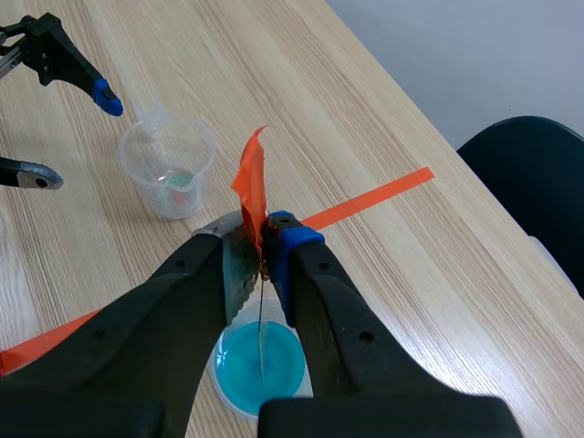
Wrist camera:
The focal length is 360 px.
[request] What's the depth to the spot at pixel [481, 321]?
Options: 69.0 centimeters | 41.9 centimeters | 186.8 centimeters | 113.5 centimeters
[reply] 41.9 centimeters
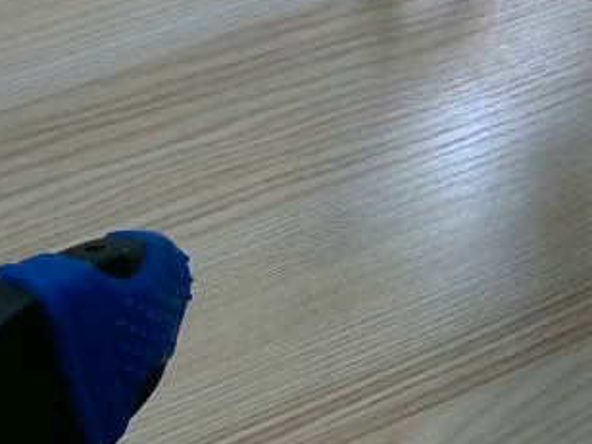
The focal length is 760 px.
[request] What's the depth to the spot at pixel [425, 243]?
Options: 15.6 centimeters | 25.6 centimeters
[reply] 25.6 centimeters
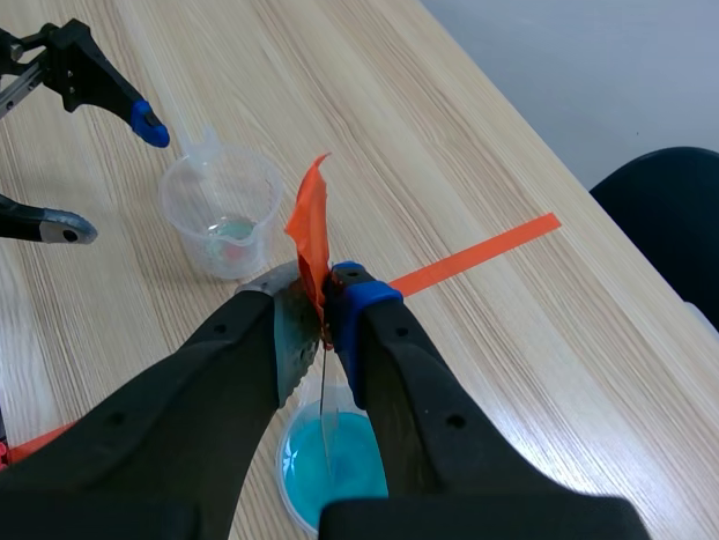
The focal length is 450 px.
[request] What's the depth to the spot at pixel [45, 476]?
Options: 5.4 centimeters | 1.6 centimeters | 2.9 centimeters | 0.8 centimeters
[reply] 5.4 centimeters
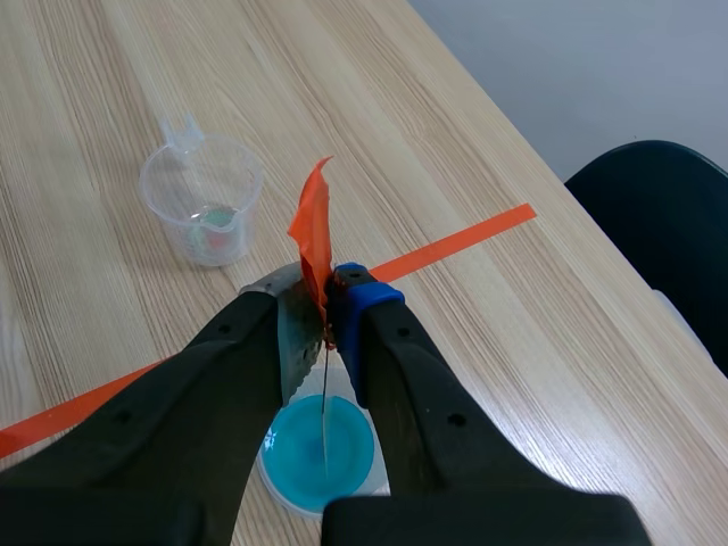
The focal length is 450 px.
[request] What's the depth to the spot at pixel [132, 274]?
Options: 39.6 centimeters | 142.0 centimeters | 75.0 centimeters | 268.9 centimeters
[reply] 39.6 centimeters
